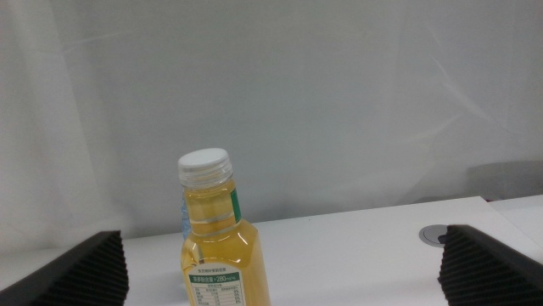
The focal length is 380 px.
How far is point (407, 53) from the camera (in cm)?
56.9
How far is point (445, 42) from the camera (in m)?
0.568
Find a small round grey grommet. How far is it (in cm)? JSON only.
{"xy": [437, 235], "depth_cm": 51.2}
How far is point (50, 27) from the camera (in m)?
0.529
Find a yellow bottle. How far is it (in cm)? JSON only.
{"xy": [219, 246], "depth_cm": 28.8}
